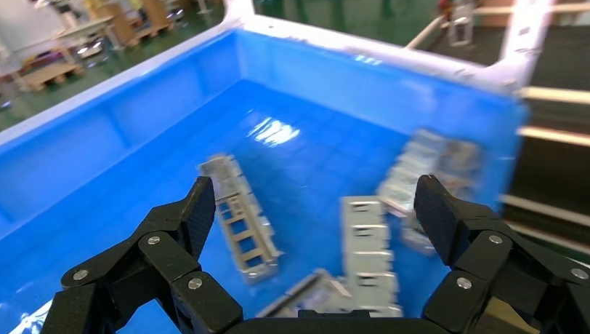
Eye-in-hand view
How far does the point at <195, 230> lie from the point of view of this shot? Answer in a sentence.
It's roughly 12.7 centimeters from the lens.
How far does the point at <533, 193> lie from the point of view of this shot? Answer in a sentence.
It's roughly 105.0 centimeters from the lens.
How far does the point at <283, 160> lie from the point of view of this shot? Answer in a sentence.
It's roughly 34.0 centimeters from the lens.
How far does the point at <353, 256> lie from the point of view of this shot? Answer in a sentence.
It's roughly 23.6 centimeters from the lens.
